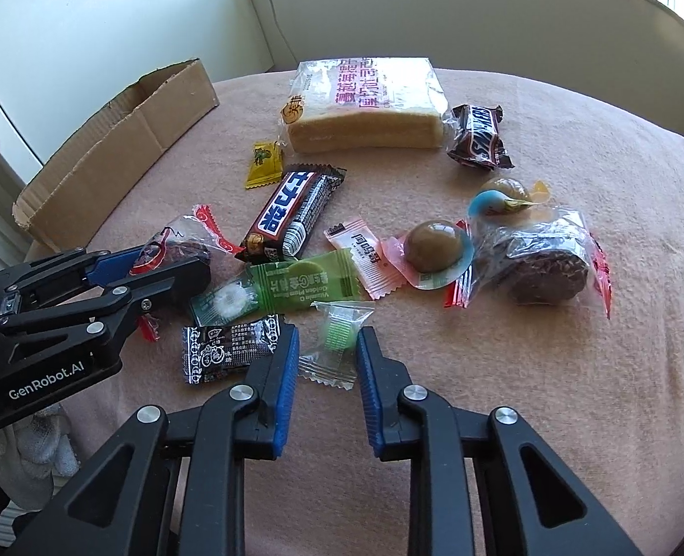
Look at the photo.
From the camera's point of view, which is nearer: point (339, 388) or point (572, 180)?
[1] point (339, 388)
[2] point (572, 180)
=> [1] point (339, 388)
What depth would a depth sensor at the camera report for point (537, 115)?
[1] 185 millimetres
[2] 312 millimetres
=> [1] 185 millimetres
How far is point (572, 366) from me, looking through this camera?
[1] 252 millimetres
[2] 158 millimetres
[3] 99 millimetres
[4] 401 millimetres
=> [3] 99 millimetres
Estimate depth: point (367, 98).
[1] 326 millimetres
[2] 172 millimetres
[3] 618 millimetres
[4] 90 millimetres
=> [2] 172 millimetres
How far does point (572, 180) sit from point (537, 115)?
[1] 55 millimetres
[2] 78 millimetres
=> [2] 78 millimetres
Give me the depth of point (261, 307).
[1] 47 millimetres
[2] 140 millimetres
[3] 81 millimetres
=> [2] 140 millimetres
How much distance lies between point (339, 388) and point (367, 98), point to point?
[1] 37 millimetres
[2] 79 millimetres
[3] 366 millimetres
[4] 170 millimetres
=> [4] 170 millimetres
